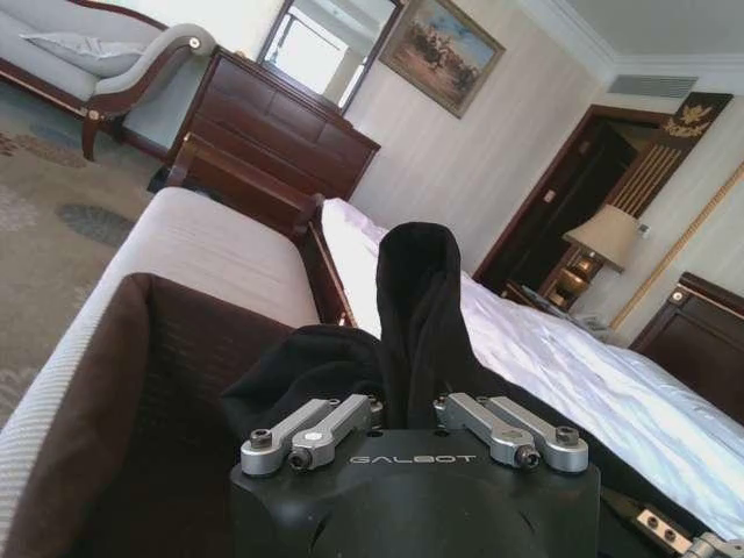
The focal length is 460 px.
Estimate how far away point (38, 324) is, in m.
1.226
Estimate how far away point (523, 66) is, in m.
3.613
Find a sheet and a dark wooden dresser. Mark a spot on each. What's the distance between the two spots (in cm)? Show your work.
Sheet: at (667, 436), depth ≈ 128.6 cm
Dark wooden dresser: at (257, 124), depth ≈ 283.2 cm
Offset across the image ≈ 210.2 cm
Depth offset = 283.2 - 128.6 = 154.6 cm
Total distance = √(offset across the image² + depth offset²) = √(210.2² + 154.6²) = 260.9 cm
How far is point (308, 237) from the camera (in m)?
1.641
